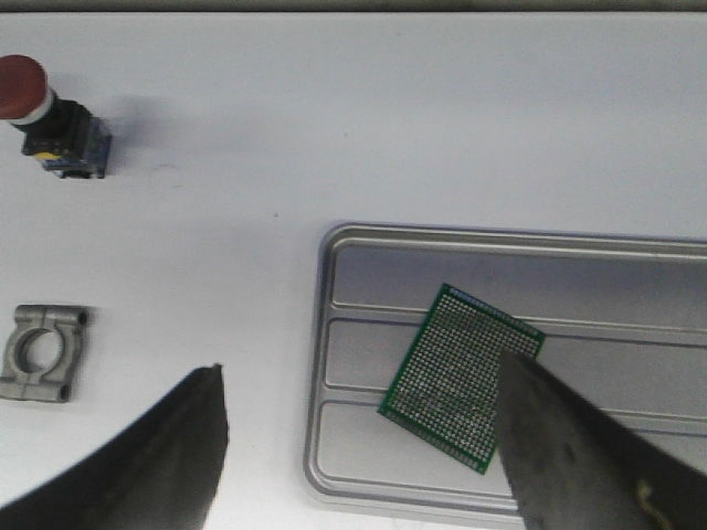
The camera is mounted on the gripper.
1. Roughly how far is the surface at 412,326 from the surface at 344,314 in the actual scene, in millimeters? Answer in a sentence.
The real-world distance between the surface at 412,326 and the surface at 344,314 is approximately 39 mm.
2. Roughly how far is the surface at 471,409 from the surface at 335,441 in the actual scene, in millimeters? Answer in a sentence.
The real-world distance between the surface at 471,409 and the surface at 335,441 is approximately 72 mm.
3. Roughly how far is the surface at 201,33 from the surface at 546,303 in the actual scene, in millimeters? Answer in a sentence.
The real-world distance between the surface at 201,33 and the surface at 546,303 is approximately 291 mm.
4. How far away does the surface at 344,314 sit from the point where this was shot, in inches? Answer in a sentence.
The distance from the camera to the surface at 344,314 is 11.9 in.
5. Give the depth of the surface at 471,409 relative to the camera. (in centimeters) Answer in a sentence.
The surface at 471,409 lies at roughly 28.1 cm from the camera.
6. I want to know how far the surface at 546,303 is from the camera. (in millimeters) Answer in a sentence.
The range from the camera to the surface at 546,303 is 297 mm.
